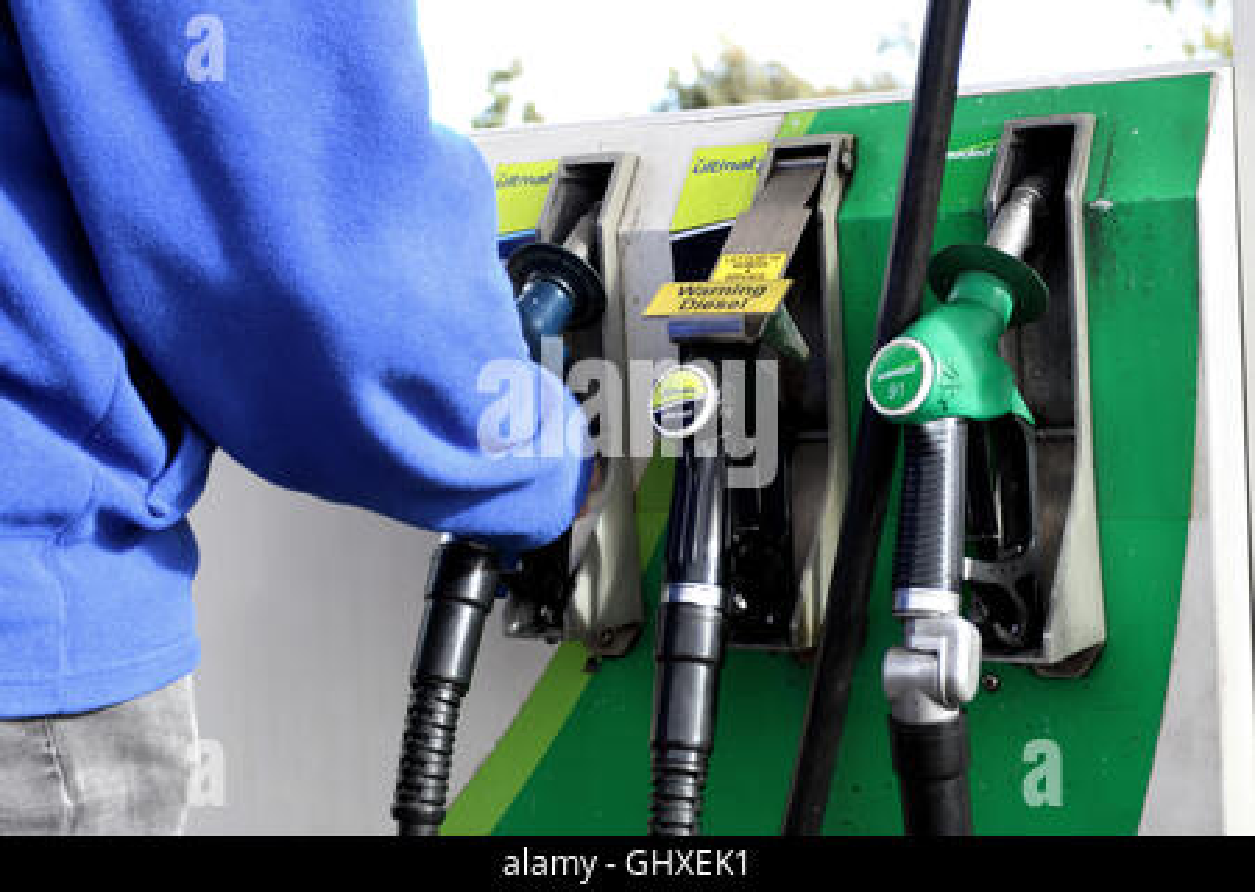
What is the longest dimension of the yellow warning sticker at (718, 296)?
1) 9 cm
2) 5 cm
1
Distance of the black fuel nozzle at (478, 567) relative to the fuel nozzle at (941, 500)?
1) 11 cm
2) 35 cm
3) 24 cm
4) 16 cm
2
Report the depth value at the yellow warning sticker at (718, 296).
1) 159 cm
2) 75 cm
1
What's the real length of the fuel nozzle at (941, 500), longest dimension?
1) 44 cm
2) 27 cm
1
